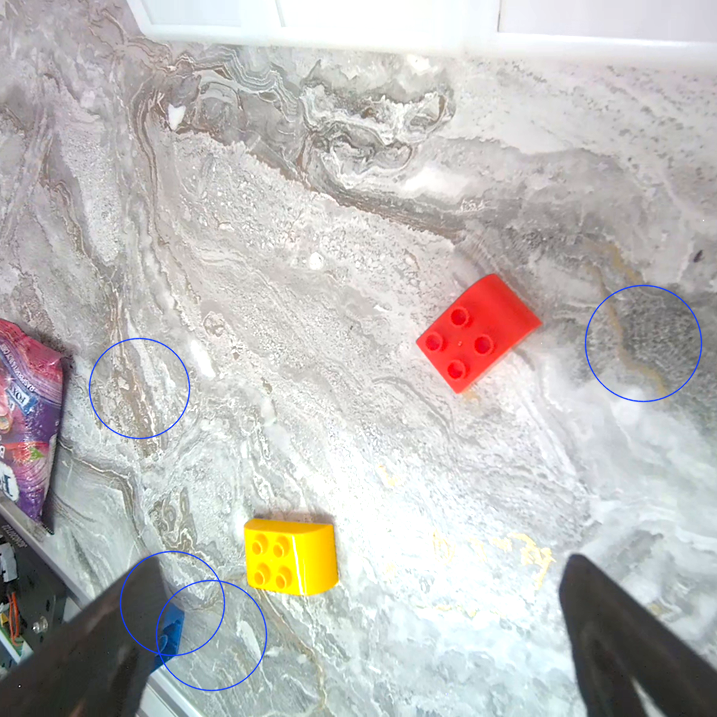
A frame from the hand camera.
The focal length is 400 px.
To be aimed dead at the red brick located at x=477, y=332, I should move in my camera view up.
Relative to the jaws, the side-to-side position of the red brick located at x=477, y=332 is 0.056 metres to the right.
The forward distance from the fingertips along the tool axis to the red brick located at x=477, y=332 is 0.106 metres.
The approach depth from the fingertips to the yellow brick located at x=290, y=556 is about 0.094 metres.
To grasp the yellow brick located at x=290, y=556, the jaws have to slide left.
